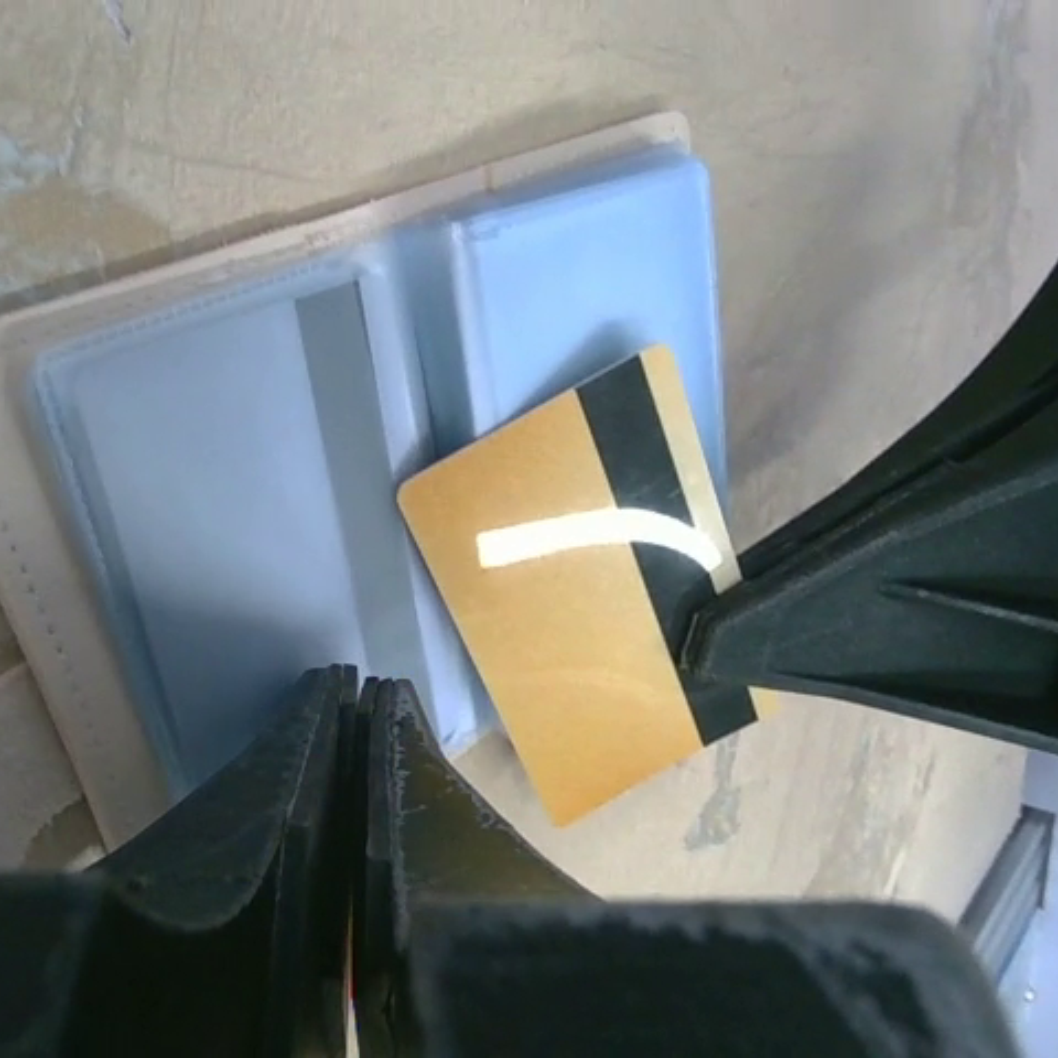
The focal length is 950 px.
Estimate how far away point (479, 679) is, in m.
0.18
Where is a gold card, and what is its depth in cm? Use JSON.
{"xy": [569, 530], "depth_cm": 16.7}
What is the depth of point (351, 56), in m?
0.14
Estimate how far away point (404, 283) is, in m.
0.15
